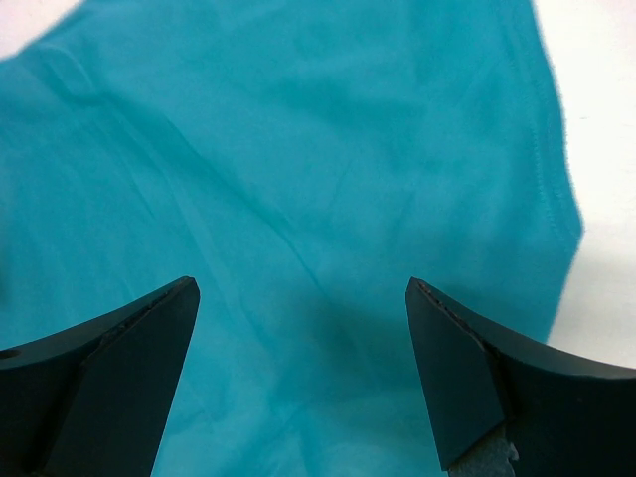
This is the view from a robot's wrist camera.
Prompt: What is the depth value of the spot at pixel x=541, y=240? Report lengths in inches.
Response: 7.7 inches

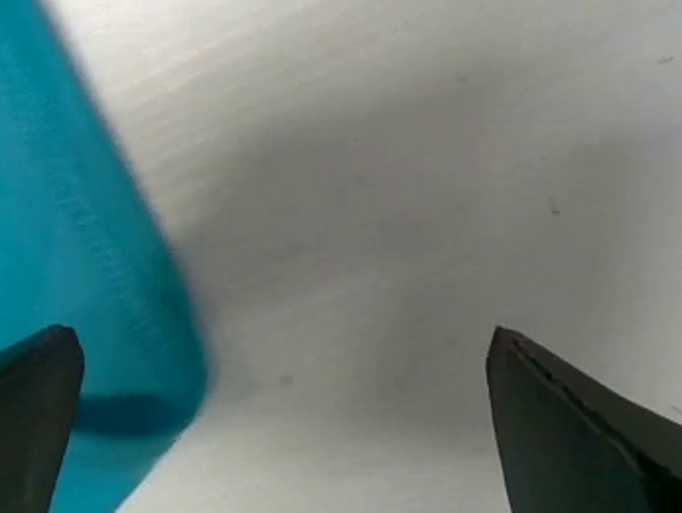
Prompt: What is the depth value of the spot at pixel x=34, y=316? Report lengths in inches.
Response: 7.0 inches

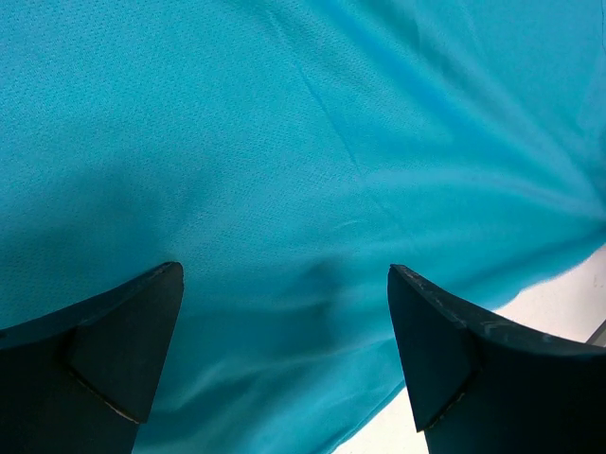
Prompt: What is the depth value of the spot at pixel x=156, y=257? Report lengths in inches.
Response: 5.8 inches

